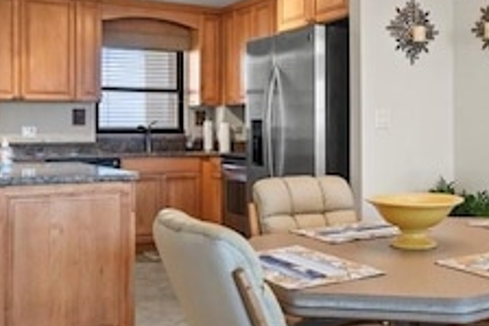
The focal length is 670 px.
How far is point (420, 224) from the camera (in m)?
2.143
